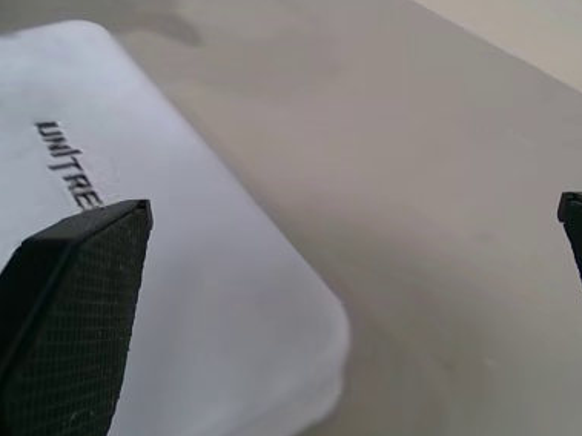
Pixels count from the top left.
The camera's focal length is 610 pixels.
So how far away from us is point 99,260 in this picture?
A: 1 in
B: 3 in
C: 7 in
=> B
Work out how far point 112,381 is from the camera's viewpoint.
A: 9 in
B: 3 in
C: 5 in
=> B
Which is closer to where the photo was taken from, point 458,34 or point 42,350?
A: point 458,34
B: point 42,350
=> B
